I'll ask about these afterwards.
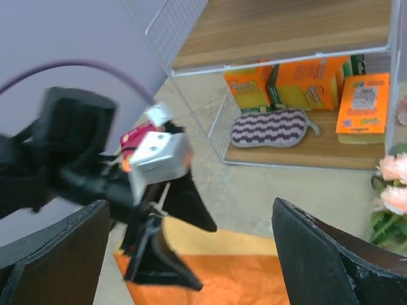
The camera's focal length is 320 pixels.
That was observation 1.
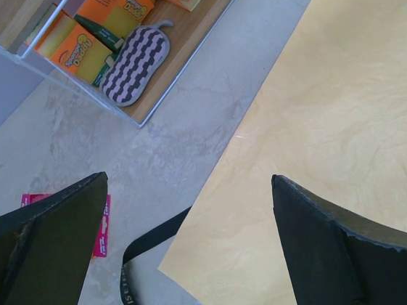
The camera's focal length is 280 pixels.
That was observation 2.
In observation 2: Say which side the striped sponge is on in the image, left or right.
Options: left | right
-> left
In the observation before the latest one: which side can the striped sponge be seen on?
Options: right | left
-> right
